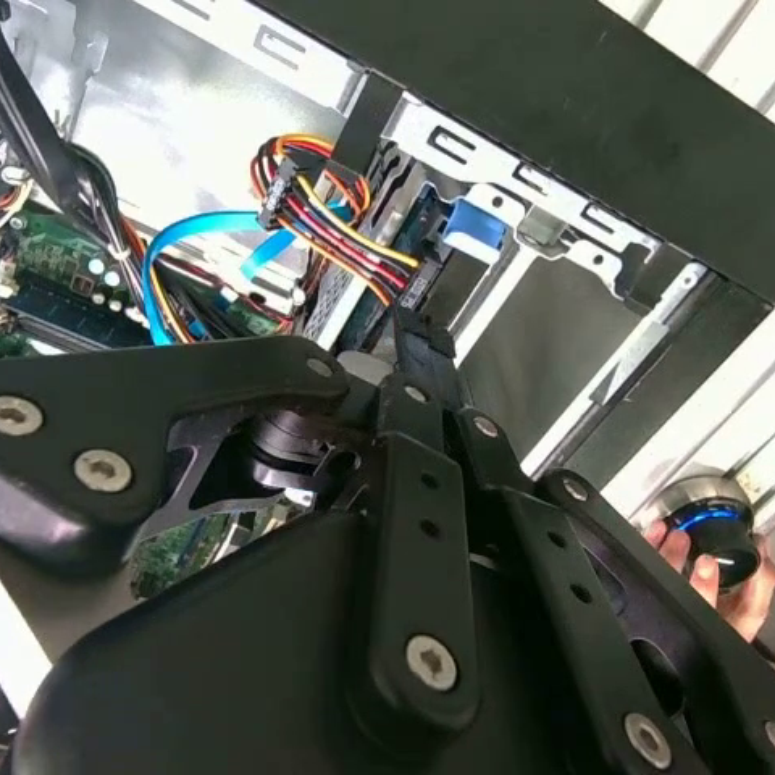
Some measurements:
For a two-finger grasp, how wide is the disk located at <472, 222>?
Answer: 18 millimetres.
